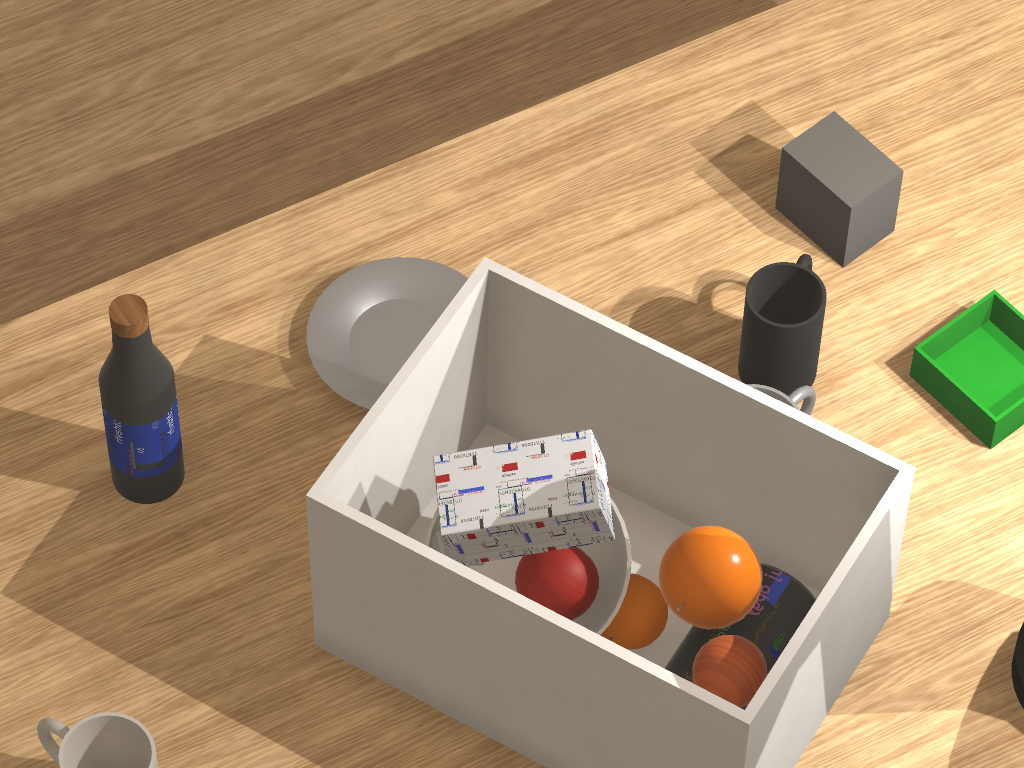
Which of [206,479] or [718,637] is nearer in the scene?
[718,637]

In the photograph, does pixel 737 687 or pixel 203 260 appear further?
pixel 203 260

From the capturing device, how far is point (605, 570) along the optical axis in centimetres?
301.4

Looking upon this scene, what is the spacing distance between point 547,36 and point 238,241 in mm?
1129

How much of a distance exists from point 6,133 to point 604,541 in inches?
59.24

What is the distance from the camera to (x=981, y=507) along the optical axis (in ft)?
10.263

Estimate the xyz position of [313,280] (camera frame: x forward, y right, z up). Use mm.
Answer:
(3250, -169, 88)

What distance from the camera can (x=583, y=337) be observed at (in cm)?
298.6

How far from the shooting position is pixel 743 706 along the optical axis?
9.503 feet

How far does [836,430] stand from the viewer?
290.4 centimetres

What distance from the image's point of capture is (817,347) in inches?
124.01

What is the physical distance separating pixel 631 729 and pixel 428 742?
207 millimetres

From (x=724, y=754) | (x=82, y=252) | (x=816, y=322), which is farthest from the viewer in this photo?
(x=82, y=252)

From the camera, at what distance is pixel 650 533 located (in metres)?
3.107

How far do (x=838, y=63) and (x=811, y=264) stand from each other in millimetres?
286

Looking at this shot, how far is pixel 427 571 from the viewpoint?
2.851 meters

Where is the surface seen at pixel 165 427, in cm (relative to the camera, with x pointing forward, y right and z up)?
(304.4, -27.6, -3.5)

